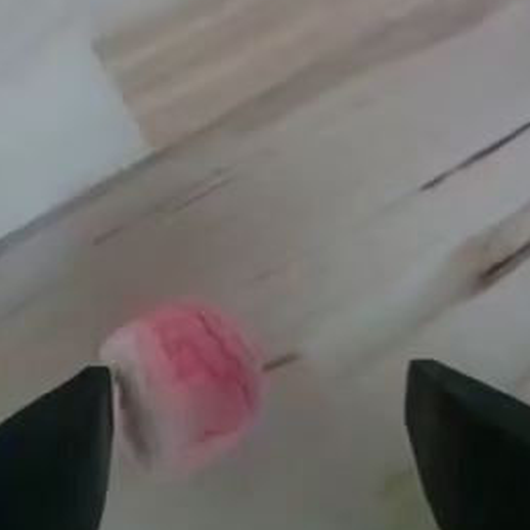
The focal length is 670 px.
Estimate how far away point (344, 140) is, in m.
0.122
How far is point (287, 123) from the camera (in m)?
0.120
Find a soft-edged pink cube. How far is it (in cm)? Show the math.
Pixel: (177, 355)
Endpoints: (148, 313), (218, 454)
Span in pixels = √((218 − 148)² + (454 − 313)²) = 157 px
Real span ≈ 2.7 cm
Depth = focal length × real span ÷ span in pixels = 670 × 2.7 ÷ 157 = 11.5 cm
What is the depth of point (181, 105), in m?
0.118
